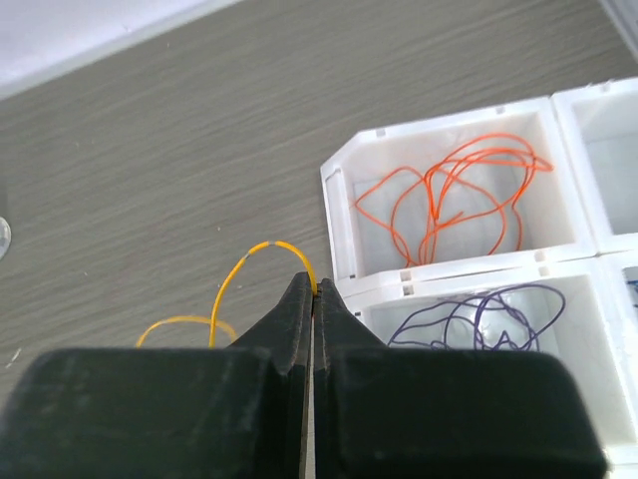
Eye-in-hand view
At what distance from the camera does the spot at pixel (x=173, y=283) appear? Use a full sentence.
From the lens, the spot at pixel (x=173, y=283) is about 387 mm away.
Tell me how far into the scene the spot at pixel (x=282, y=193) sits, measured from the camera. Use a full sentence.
The image puts the spot at pixel (x=282, y=193) at a depth of 388 mm.
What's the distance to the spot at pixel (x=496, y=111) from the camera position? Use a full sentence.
In camera coordinates, the spot at pixel (x=496, y=111) has a depth of 286 mm.
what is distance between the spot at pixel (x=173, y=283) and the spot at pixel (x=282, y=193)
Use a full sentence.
The real-world distance between the spot at pixel (x=173, y=283) and the spot at pixel (x=282, y=193) is approximately 141 mm.
